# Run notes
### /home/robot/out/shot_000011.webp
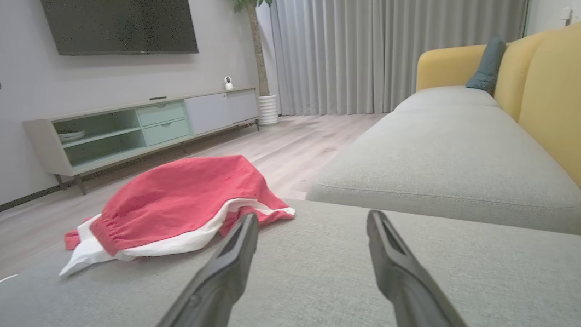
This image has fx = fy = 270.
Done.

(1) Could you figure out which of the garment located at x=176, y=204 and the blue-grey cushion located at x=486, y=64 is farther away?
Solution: blue-grey cushion
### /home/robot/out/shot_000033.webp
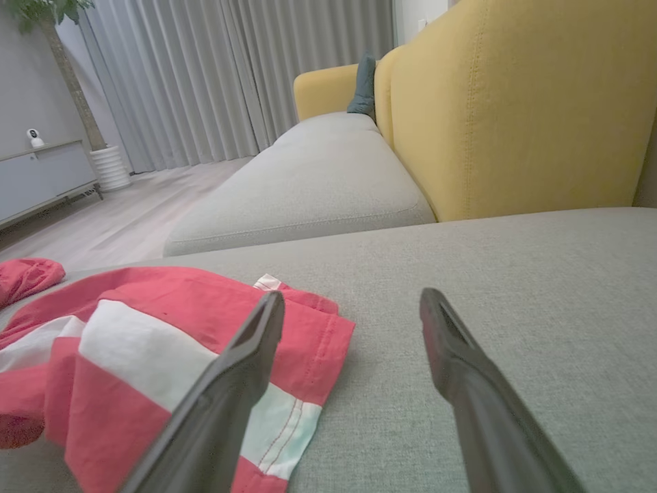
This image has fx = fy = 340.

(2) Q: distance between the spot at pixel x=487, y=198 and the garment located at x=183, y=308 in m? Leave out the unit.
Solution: 0.50
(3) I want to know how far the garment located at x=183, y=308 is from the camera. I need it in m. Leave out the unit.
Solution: 0.22
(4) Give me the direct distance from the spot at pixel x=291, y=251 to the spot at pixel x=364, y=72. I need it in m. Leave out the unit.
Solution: 2.22
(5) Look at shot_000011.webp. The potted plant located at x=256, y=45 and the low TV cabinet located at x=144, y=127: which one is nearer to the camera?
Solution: low TV cabinet
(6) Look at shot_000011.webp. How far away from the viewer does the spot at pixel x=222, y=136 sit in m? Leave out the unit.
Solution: 3.27
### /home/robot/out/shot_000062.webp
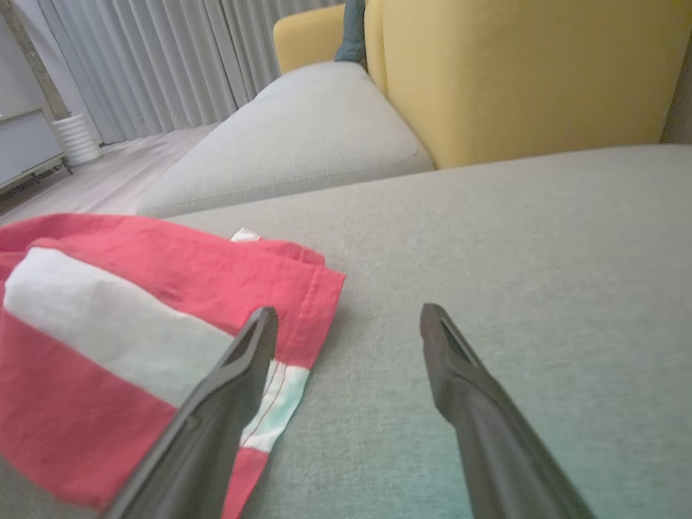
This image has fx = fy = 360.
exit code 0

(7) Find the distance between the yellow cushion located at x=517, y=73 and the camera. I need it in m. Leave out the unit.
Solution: 0.48
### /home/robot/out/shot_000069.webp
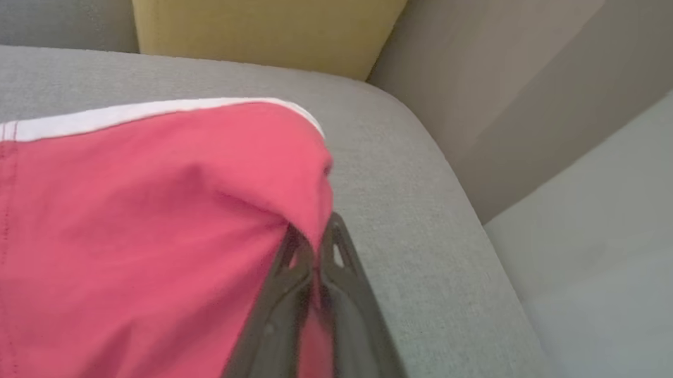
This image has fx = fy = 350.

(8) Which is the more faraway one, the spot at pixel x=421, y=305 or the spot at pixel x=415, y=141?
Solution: spot at pixel x=415, y=141
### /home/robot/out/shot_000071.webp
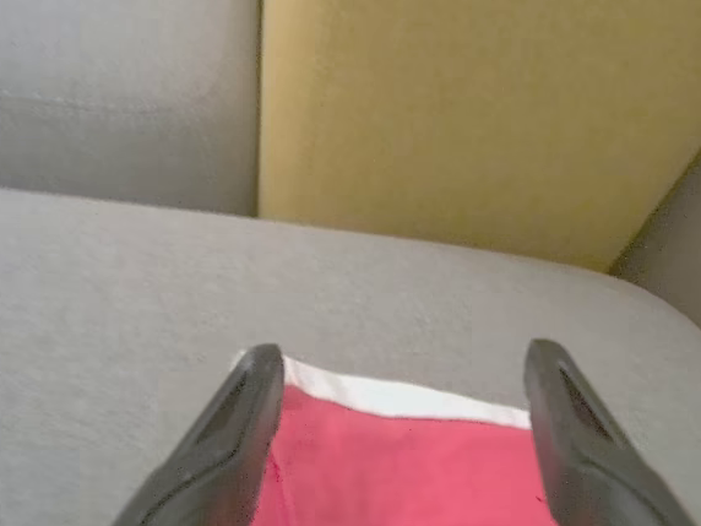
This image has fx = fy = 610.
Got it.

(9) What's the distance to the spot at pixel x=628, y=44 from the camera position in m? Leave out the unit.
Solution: 0.35
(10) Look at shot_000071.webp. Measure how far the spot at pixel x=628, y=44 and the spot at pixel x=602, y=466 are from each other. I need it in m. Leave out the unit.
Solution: 0.34
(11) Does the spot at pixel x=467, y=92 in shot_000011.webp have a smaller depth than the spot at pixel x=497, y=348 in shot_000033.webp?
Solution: No.
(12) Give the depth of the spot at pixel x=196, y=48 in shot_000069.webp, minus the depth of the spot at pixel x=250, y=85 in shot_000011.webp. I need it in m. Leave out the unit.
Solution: -3.37
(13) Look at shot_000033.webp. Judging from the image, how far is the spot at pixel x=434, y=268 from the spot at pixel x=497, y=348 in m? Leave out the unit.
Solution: 0.11
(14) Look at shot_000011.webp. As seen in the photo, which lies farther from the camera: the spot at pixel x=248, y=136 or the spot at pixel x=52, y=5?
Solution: spot at pixel x=248, y=136
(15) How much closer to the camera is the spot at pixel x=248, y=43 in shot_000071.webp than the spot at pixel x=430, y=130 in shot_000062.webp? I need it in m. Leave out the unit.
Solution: 0.13
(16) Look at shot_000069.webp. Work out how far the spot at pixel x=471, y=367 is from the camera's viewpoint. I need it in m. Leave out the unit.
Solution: 0.22
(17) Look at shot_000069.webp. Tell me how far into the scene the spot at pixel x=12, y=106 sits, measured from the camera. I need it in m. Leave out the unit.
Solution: 0.21
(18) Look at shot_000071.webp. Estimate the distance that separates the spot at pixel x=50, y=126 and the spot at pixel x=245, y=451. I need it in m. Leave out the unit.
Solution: 0.41
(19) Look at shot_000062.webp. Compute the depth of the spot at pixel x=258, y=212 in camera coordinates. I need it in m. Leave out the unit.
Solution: 0.38
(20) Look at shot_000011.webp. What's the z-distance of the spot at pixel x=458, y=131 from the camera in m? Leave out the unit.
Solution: 0.80
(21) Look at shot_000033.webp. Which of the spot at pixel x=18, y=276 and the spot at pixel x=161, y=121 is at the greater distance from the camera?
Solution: spot at pixel x=161, y=121
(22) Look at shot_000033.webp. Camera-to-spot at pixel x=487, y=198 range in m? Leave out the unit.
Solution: 0.55
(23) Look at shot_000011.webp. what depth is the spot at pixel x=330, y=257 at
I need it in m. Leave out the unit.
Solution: 0.28
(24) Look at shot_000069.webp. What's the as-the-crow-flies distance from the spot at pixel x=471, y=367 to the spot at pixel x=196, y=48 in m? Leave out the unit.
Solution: 0.40
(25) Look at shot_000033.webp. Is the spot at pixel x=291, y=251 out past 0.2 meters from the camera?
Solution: Yes.
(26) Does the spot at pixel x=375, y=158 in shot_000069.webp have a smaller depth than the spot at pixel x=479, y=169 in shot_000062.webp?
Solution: Yes.
